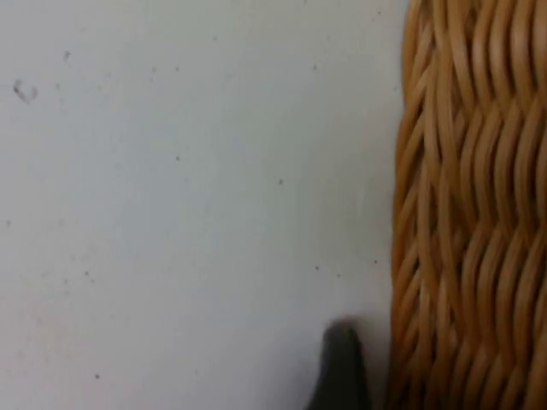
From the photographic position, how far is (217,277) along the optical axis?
4.03 inches

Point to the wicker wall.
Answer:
[470,213]

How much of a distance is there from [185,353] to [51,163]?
42 mm

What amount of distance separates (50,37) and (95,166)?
2.1 centimetres

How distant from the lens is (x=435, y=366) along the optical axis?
11.3 cm

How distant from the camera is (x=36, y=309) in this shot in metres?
0.086

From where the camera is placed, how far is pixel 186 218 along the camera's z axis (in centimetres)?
9.7

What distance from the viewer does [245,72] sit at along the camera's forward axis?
10.2 centimetres

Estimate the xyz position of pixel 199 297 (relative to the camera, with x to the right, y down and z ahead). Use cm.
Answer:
(-1.5, 1.6, 10.1)

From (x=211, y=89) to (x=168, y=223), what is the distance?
0.026 m

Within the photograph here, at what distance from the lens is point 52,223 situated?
0.086 meters

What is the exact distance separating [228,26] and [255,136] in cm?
2.1

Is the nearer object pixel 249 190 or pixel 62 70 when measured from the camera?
pixel 62 70

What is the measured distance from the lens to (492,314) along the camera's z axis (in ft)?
0.352

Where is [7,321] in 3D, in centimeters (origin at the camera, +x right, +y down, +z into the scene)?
(-4.3, 1.7, 8.4)

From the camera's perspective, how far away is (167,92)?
0.306 feet
